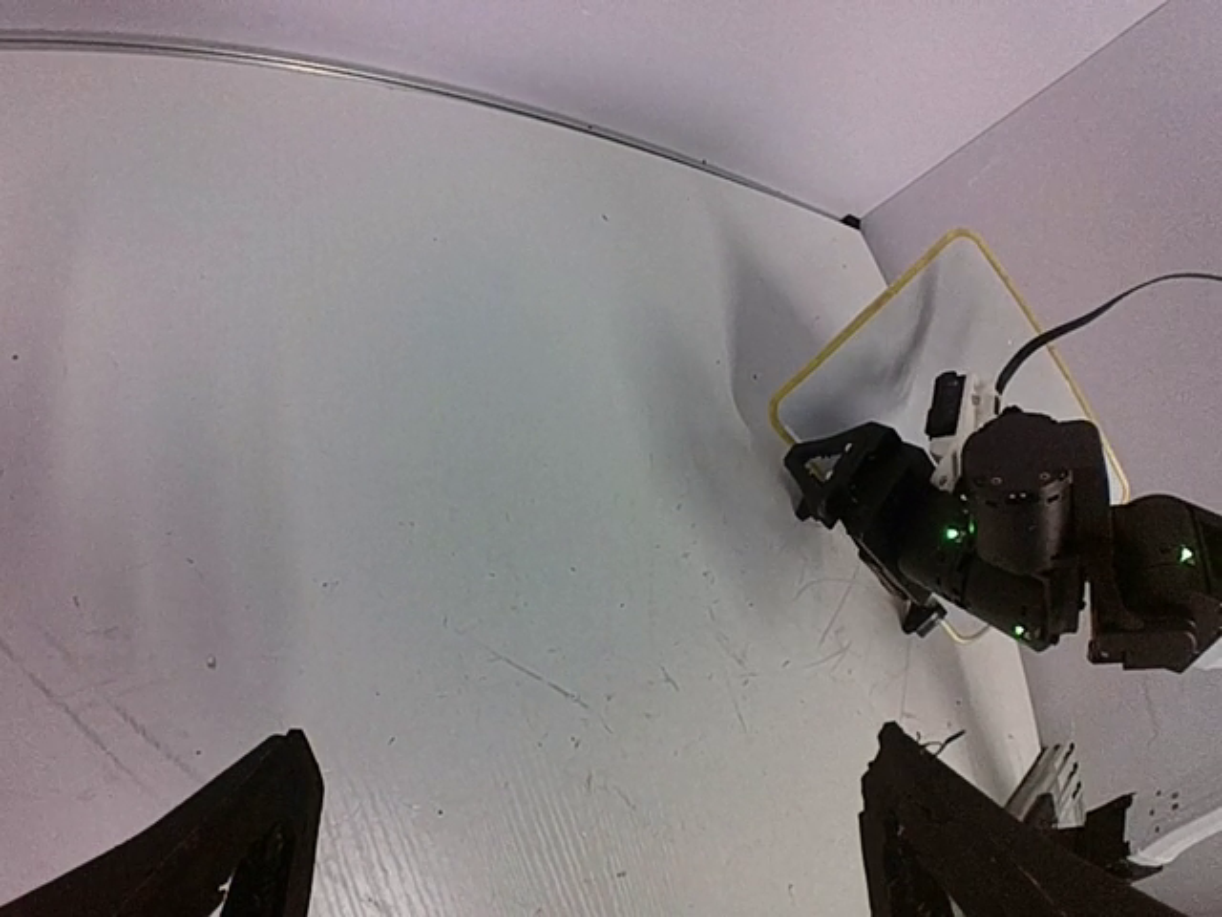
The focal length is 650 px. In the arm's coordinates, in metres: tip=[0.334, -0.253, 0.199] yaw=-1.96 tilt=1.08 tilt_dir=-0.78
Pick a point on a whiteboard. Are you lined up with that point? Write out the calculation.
Whiteboard: at (392, 457)
Spot straight below the gripper: (320, 759)
Gap right in the image ≈ 0.015 m
Gap up in the image ≈ 0.146 m
Image right, in the arm's axes = (cos(yaw), sin(yaw)) = (cos(-1.96), sin(-1.96)) = (-0.379, -0.925)
Image up, in the arm's axes = (-sin(yaw), cos(yaw)) = (0.925, -0.379)
Move = gap right × image right + gap up × image up = 0.015 × (-0.379, -0.925) + 0.146 × (0.925, -0.379) = (0.129, -0.069) m
New position = tip + move = (0.334, -0.253) + (0.129, -0.069) = (0.463, -0.322) m
Length of the move = √(0.129² + (-0.069)²) = 0.146 m
Lined up (within 0.02 m)? 0.146 ≥ 0.02, so no
